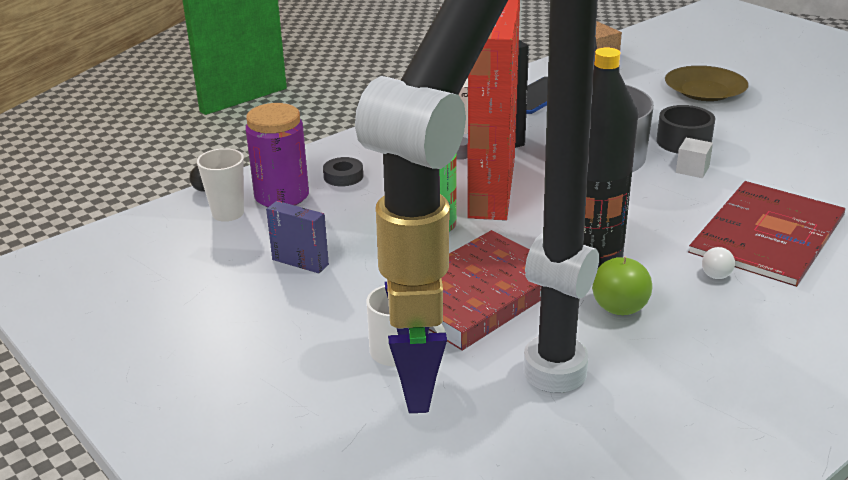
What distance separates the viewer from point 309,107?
3.774 metres

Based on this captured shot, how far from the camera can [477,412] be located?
1.131 m

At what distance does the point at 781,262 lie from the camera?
4.444 ft

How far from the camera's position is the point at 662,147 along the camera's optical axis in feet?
5.478

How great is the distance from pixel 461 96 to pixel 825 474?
2.909 ft

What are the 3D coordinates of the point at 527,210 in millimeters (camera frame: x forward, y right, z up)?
(1507, 156, 45)

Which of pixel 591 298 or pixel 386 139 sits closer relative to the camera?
pixel 386 139

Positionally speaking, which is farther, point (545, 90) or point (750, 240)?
point (545, 90)

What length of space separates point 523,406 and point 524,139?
65.4 cm

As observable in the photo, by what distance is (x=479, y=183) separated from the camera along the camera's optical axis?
4.773 feet

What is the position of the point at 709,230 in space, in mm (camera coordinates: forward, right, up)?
(1427, 409, 14)

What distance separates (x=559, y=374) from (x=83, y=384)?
0.562 metres

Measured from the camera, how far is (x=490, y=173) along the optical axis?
144.4 cm

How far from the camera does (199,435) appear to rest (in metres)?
1.107

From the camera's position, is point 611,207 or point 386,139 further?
point 611,207

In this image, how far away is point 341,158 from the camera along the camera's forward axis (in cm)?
162.0

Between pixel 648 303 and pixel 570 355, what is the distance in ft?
0.666

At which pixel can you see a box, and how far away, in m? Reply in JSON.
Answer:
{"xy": [493, 119], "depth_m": 1.397}

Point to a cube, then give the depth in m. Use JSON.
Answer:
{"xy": [694, 157], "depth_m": 1.569}
